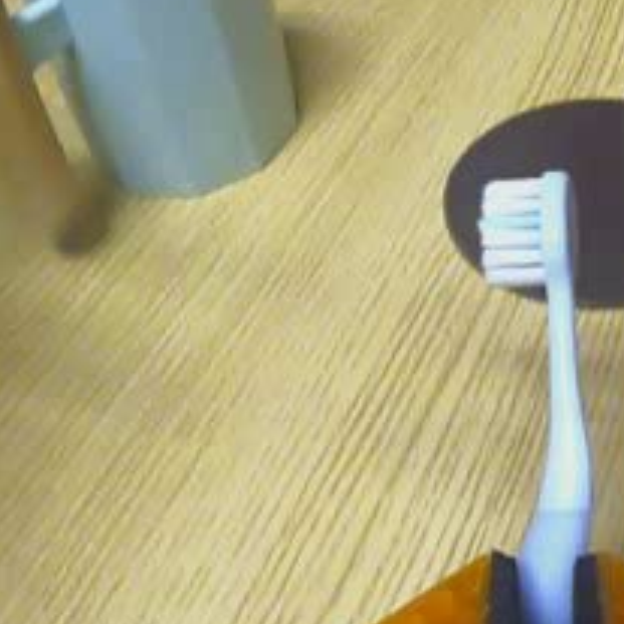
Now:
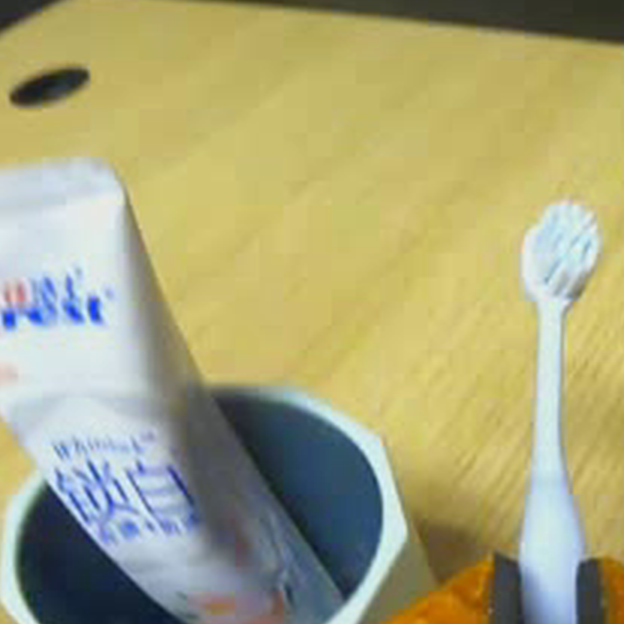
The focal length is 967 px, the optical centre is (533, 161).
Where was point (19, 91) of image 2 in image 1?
out of view
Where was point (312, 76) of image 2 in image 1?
out of view
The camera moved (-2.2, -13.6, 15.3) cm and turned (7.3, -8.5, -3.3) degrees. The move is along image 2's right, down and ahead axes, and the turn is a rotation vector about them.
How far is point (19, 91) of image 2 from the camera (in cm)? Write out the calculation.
Match in image 1: out of view, so can't triangulate
Depth by eye: about 53.5 cm
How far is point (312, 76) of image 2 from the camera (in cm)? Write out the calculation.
Match in image 1: out of view, so can't triangulate
Depth by eye: about 50.5 cm
